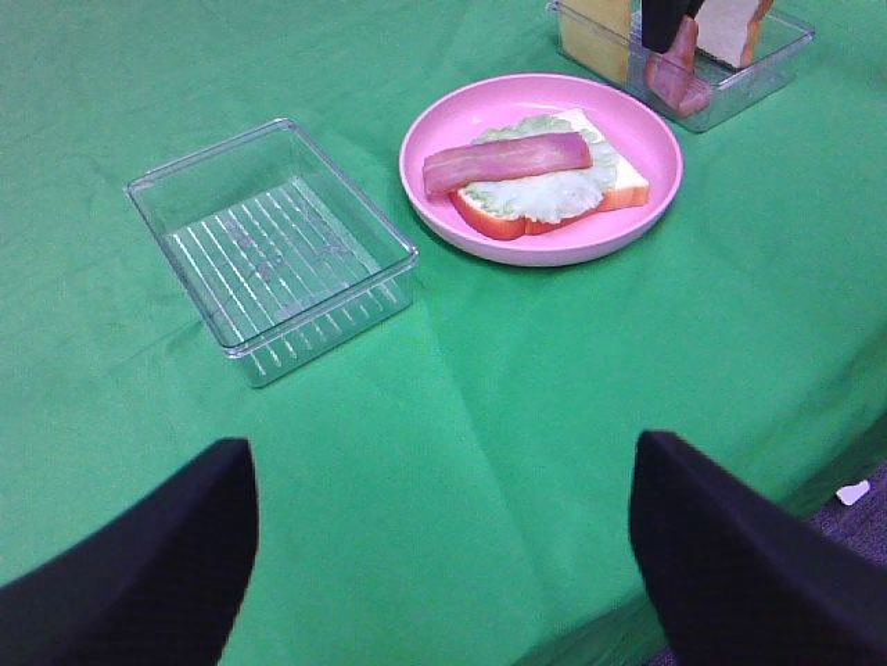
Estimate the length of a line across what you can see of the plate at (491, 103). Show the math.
Actual span ≈ 20.8 cm
Opposite edges: (399, 169), (682, 169)
Apparent span = 682 − 399 = 283 px
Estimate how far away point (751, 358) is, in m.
0.426
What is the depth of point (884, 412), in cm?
43.5
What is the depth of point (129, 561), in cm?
7.9
